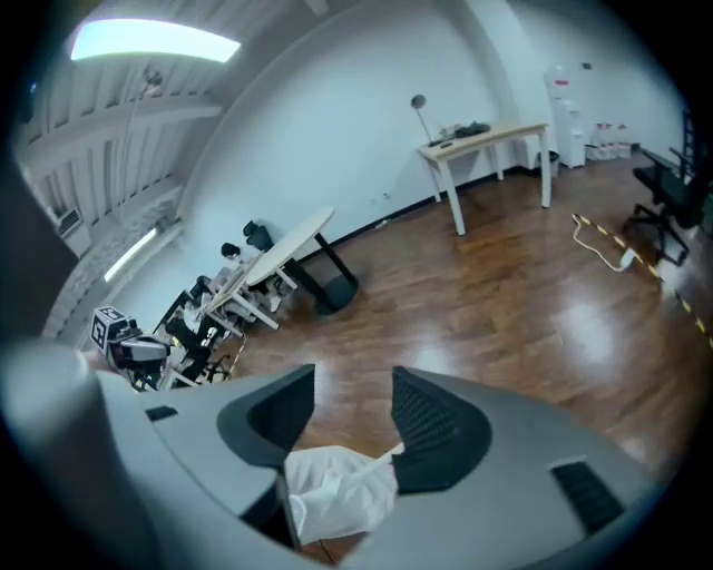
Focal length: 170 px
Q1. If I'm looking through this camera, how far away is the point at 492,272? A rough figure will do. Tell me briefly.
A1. The range from the camera to the point at 492,272 is 1.0 m.

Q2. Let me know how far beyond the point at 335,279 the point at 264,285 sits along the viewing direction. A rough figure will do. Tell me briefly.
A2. With the point at 335,279 set to zero depth, the point at 264,285 sits at 0.5 m.

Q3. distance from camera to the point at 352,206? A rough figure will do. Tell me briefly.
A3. The camera is separated from the point at 352,206 by 2.3 m.

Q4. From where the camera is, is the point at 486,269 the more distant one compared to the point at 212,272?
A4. No

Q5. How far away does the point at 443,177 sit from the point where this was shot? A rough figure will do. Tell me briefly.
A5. The camera is separated from the point at 443,177 by 1.1 m.

